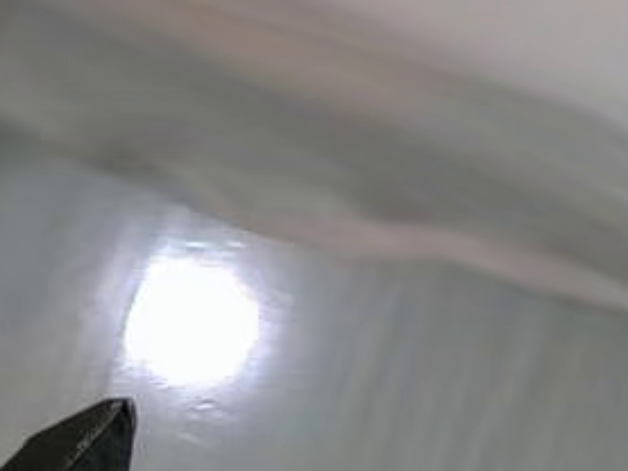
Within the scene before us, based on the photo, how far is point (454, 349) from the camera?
24.33 inches

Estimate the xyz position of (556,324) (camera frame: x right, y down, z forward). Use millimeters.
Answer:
(168, 62, 635)

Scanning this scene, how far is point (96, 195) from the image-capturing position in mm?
567

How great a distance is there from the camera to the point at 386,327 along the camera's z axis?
23.94 inches

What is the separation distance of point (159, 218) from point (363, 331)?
15.1 centimetres

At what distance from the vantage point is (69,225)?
56.4 cm

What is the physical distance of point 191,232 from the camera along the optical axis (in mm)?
580

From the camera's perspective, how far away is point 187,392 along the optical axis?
0.58m

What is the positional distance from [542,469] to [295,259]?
0.23 metres

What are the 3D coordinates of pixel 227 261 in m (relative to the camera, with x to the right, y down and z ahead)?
(-0.054, 0.017, 0.585)

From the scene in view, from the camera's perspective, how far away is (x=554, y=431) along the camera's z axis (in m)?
0.64

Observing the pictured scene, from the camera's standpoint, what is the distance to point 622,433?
65.2 centimetres

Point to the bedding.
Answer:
(561,73)
